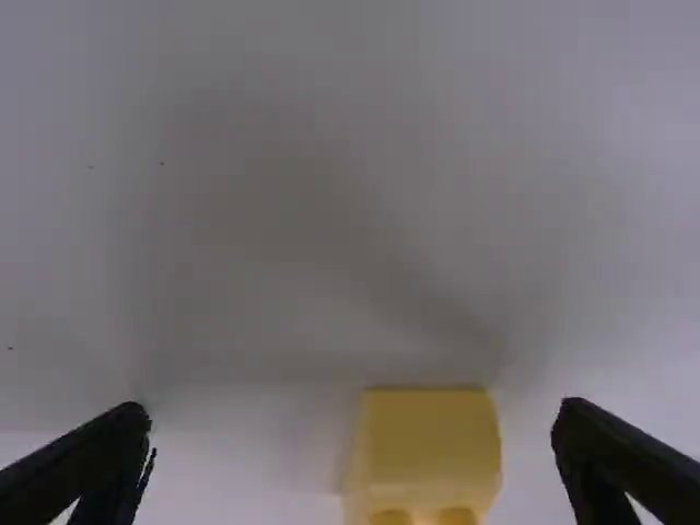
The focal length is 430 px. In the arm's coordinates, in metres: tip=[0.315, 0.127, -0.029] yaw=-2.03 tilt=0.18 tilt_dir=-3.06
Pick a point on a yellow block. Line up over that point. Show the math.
Yellow block: at (427, 454)
Spot straight below the gripper: (353, 412)
Error right in the picture ≈ 0.014 m
Error up in the picture ≈ -0.004 m
Picture right, in the arm's axes = (cos(yaw), sin(yaw)) = (cos(-2.03), sin(-2.03)) = (-0.443, -0.896)
Picture up, in the arm's axes = (-sin(yaw), cos(yaw)) = (0.896, -0.443)
Move = error right × picture right + error up × picture up = 0.014 × (-0.443, -0.896) + (-0.004) × (0.896, -0.443) = (-0.010, -0.011) m
Target = tip + move = (0.315, 0.127) + (-0.010, -0.011) = (0.305, 0.116) m
Length of the move = √((-0.010)² + (-0.011)²) = 0.015 m
Lined up to begin with (within 0.02 m)? 0.015 < 0.02, so yes
